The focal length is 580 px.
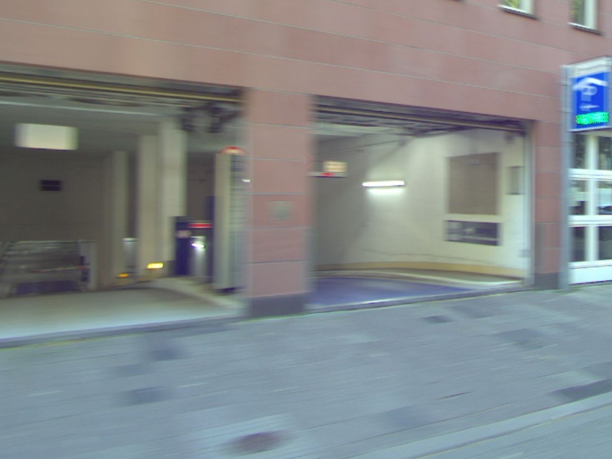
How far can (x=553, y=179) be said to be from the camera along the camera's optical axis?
850 centimetres

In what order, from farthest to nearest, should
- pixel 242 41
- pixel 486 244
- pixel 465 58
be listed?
pixel 486 244, pixel 465 58, pixel 242 41

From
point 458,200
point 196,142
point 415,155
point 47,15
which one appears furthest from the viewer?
point 196,142

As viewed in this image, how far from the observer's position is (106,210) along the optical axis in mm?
23477

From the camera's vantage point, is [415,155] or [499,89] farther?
[415,155]

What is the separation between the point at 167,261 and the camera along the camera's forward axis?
1240cm

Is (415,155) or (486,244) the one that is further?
(415,155)

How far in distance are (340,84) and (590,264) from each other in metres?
5.44

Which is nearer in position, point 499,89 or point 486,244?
point 499,89

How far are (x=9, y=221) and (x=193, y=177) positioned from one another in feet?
23.5

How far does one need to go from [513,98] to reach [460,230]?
9.72 feet

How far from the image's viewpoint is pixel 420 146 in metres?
11.4

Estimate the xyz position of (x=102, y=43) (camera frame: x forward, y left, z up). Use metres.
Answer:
(5.97, 1.96, 1.76)

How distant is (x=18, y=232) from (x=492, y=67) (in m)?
22.3

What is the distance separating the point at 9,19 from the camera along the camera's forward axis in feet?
18.6

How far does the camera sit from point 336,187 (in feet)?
49.5

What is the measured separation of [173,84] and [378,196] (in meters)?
6.61

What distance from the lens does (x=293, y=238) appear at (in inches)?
271

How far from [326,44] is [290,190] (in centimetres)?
173

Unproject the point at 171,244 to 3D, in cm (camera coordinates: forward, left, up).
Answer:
(1154, 246, -25)

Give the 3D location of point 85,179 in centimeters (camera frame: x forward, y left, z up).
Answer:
(2595, 900, 207)

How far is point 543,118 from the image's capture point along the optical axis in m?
8.34

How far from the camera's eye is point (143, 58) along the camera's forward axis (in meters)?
6.10
